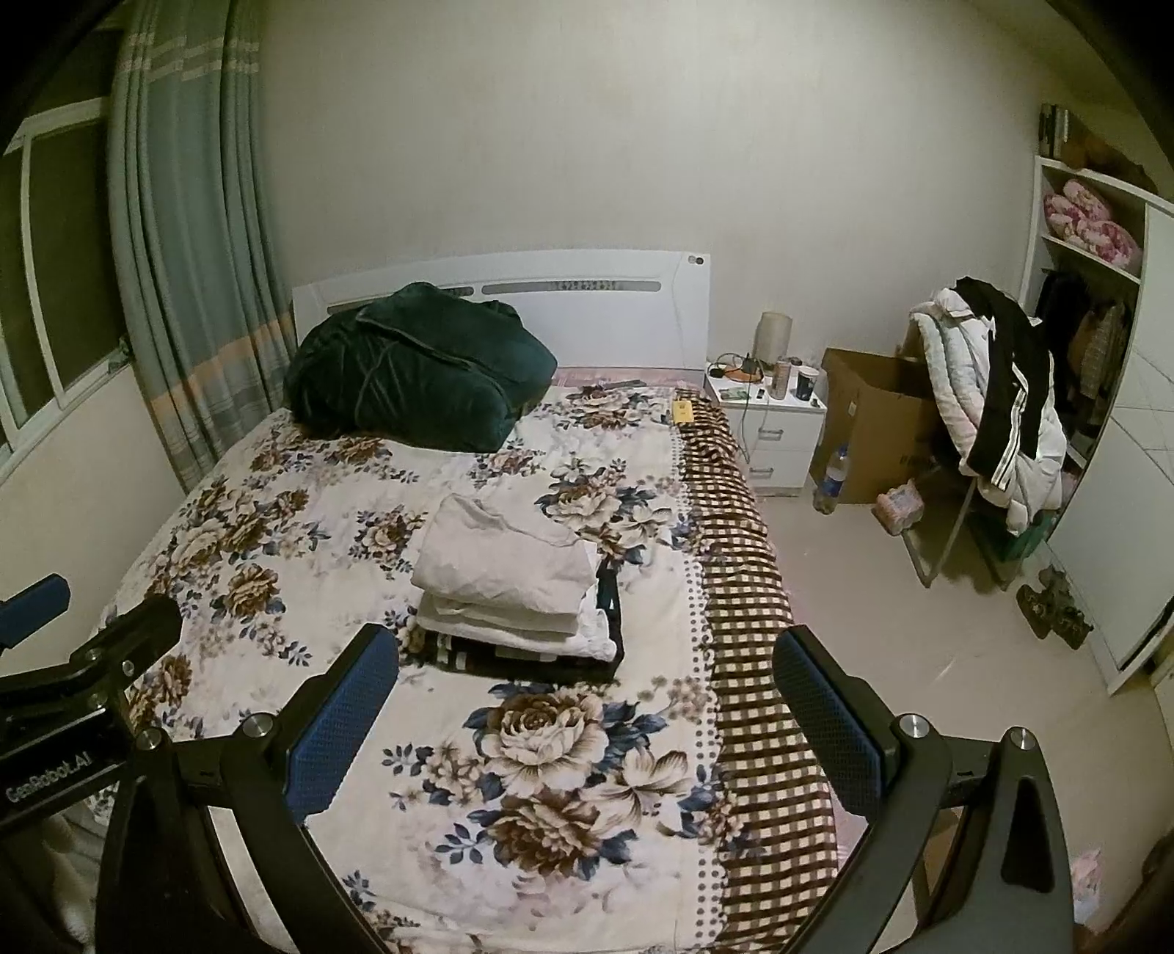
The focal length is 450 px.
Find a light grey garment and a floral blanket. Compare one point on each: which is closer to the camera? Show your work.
Light grey garment: pixel (486, 555), depth ≈ 67.9 cm
Floral blanket: pixel (658, 809), depth ≈ 56.1 cm
Compare the depths: 56.1 < 67.9
Closer to the camera: floral blanket
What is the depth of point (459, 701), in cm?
66.9
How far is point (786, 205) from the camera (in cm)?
145.6
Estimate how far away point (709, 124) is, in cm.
127.4
